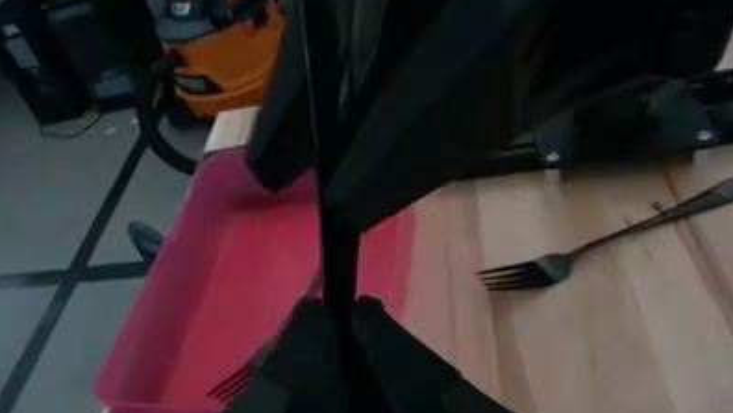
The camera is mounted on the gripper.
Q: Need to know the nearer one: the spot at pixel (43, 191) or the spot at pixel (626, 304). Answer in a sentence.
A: Between the spot at pixel (43, 191) and the spot at pixel (626, 304), the lens is nearest to the spot at pixel (626, 304).
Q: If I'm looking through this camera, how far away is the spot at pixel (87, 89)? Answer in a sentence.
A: Judging by eye, the spot at pixel (87, 89) is 2.76 metres from the camera.
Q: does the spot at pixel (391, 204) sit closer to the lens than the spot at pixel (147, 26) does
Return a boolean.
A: True
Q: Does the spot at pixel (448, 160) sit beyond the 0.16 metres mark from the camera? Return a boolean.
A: False
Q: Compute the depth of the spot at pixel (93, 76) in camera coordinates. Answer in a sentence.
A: From the viewpoint of this photo, the spot at pixel (93, 76) is 2.70 metres away.
